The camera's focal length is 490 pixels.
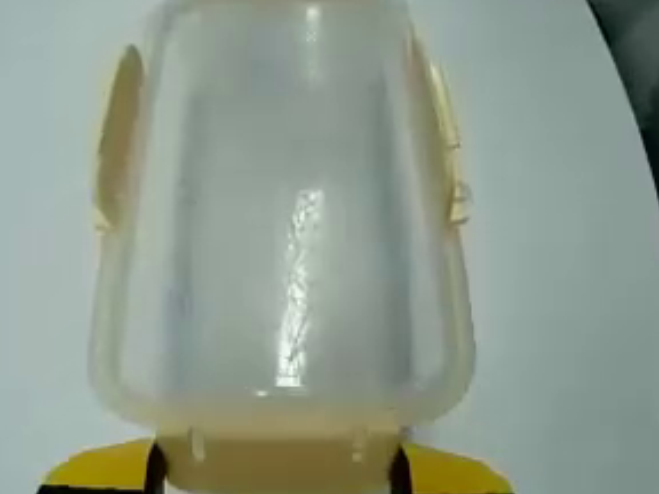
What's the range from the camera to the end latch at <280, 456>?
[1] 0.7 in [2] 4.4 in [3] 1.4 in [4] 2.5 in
2

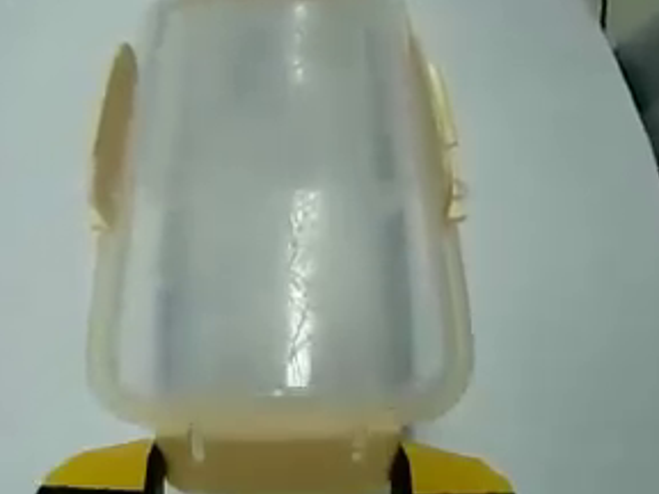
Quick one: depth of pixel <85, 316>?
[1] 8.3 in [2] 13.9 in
1

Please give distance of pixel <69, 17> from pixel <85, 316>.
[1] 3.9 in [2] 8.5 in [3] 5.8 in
2

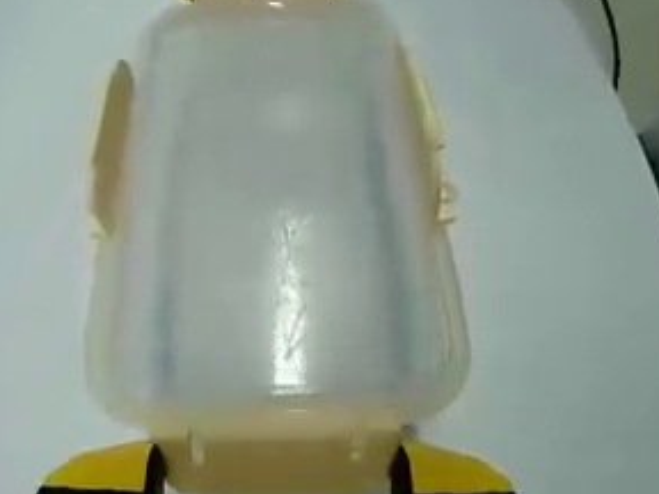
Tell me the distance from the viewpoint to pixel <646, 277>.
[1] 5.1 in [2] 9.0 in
2

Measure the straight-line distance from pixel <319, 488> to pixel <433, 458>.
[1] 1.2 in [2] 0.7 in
1

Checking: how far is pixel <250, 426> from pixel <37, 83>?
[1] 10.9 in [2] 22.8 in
1

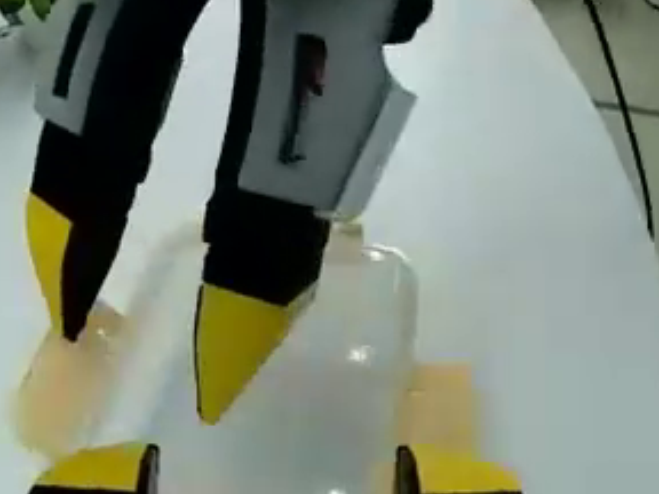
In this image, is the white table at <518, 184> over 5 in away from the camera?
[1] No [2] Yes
2

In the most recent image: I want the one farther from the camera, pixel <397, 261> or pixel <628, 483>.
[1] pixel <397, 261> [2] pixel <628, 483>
1

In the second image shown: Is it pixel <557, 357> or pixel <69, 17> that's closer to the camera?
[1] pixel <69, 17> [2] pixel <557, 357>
2

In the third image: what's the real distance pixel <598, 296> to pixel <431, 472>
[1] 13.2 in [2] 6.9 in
2

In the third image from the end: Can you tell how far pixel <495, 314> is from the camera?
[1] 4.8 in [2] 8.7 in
2

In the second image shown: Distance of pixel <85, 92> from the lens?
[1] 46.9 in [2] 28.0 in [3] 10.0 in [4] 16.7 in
3

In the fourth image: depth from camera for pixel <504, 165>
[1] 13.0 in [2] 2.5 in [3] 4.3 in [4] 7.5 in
1

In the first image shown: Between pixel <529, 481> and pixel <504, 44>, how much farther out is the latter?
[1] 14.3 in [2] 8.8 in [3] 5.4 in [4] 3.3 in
4

